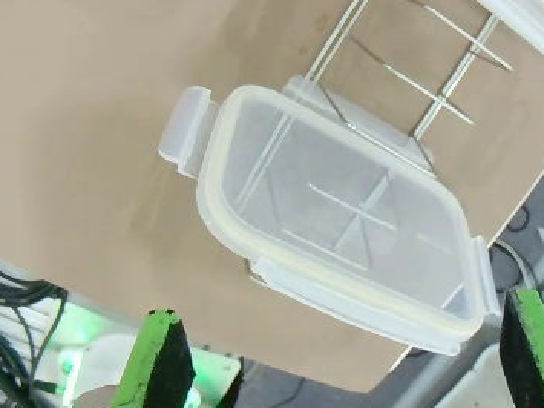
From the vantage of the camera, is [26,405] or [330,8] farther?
[26,405]

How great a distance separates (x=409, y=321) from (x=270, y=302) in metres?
0.179

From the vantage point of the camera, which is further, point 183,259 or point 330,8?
point 183,259

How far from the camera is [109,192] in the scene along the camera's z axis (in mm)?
411

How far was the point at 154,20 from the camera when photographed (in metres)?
0.360

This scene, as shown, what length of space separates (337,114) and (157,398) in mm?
296

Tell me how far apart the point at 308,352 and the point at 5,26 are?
0.362 meters

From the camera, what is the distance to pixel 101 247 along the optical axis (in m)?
0.431

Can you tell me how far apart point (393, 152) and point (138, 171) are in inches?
7.34

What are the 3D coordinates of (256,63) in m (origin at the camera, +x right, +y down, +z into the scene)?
(-0.012, -0.096, 0.375)

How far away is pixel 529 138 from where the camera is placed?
406 millimetres

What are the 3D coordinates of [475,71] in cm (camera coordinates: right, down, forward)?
(14.8, -9.8, 38.2)

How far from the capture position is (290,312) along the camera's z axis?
463mm

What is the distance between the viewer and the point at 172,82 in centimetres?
37.8

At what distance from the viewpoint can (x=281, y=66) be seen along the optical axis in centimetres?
37.6

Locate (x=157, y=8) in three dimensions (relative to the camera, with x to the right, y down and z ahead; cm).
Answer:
(-8.0, -13.0, 35.6)

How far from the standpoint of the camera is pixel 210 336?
470 mm

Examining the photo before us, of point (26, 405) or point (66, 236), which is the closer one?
point (66, 236)

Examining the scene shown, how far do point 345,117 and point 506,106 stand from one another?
127 mm

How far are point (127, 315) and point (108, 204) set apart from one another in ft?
0.333

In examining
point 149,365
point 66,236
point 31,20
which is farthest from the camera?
point 66,236

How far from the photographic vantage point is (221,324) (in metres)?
0.465

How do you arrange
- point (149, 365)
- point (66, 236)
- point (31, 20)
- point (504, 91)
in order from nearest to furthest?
point (149, 365)
point (31, 20)
point (504, 91)
point (66, 236)
